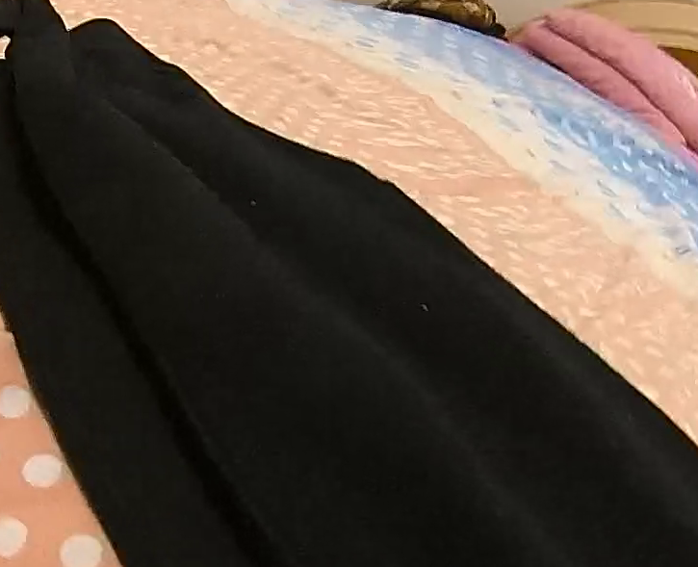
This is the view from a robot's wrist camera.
I need to know if the pants @ [343, 370] is closer than 40 centimeters to the camera.
=> yes
How far away from the viewer does the surface at [69, 242] sit, in cm?
=> 20.1
Checking: how far is the surface at [241, 82] from my camera right now, in cm?
=> 45.0
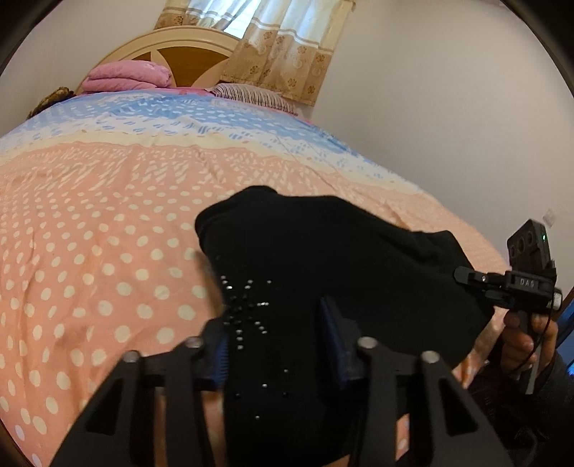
I need to know if the bed @ [107, 233] is closer than 20 centimeters to the camera.
=> yes
How far away from the viewer does the pants @ [323, 266] sit, in cm?
=> 12.0
Checking: how far is the surface at [106, 195] from my camera right now, in cm?
=> 17.4
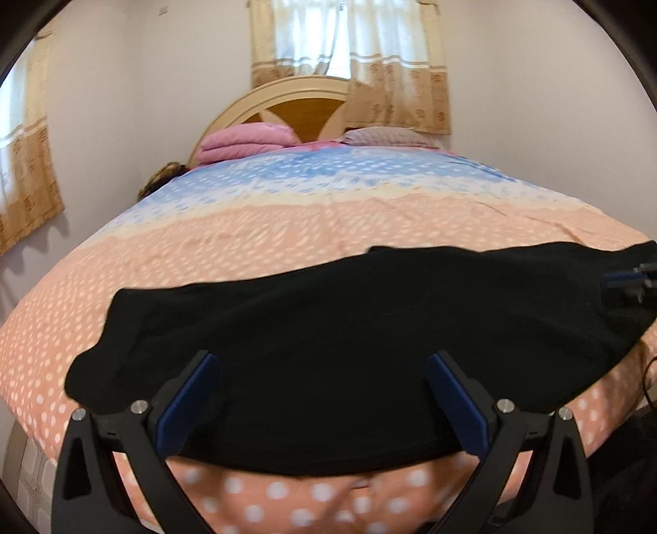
I need to know if the bed @ [288, 230] is closer than 80 centimeters to the camera.
=> yes
How far away from the viewer does the pillow @ [386, 136] sit, in cm?
=> 138.5
Checking: how far is the headboard @ [296, 99] from my camera right now, in cm?
=> 145.3
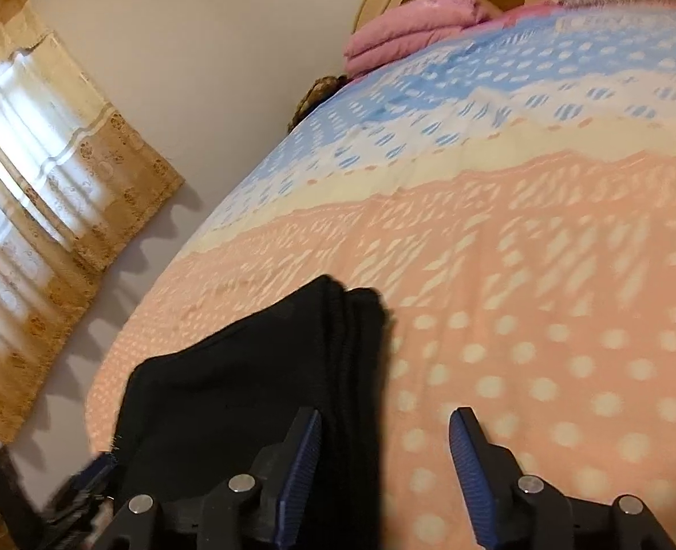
I need to know if the pink blanket @ [408, 27] is closer than 60 centimeters to the camera.
=> no
How far away from the viewer does the pants @ [248, 400] sit, in cm?
=> 17.3
Checking: how far is the bedspread @ [608, 331] from my camera right now, in cm?
=> 10.3
